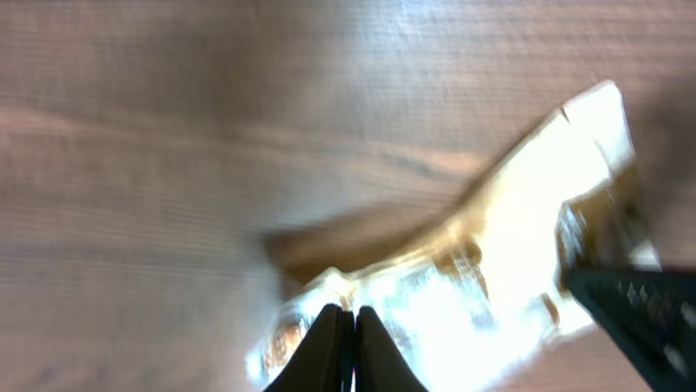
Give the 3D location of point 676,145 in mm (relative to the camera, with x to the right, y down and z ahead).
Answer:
(171, -27, 182)

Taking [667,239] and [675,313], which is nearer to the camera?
[675,313]

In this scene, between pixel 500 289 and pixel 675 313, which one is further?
pixel 500 289

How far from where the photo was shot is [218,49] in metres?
0.15

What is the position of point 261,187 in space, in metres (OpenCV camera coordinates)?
(-0.043, -0.005, 0.175)

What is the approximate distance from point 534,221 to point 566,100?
0.07 meters

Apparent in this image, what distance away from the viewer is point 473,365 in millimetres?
238

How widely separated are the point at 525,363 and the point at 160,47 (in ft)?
0.94

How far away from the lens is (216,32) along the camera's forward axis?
0.14 m

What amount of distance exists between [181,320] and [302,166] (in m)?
0.12

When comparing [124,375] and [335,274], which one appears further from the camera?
[124,375]

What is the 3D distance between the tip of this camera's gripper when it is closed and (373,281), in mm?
108

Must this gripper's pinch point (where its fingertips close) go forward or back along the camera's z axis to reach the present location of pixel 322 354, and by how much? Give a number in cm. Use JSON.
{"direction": "back", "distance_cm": 2.9}

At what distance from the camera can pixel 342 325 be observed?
0.08 m

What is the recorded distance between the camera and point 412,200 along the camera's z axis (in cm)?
18.4

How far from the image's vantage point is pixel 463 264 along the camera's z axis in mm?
202

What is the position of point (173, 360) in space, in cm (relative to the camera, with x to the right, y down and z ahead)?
(-10.9, 10.2, 21.8)

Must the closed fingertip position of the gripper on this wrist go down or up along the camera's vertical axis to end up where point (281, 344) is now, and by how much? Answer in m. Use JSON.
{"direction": "down", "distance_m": 0.057}

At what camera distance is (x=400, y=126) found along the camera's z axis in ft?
0.55

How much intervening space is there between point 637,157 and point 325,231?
0.17 m

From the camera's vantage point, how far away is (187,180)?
170 mm

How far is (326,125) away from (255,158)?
0.04 metres

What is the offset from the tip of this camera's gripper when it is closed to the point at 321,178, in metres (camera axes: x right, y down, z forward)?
(-0.013, -0.043, 0.080)

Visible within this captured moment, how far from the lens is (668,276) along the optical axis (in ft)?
0.54

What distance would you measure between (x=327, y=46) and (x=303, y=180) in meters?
0.06
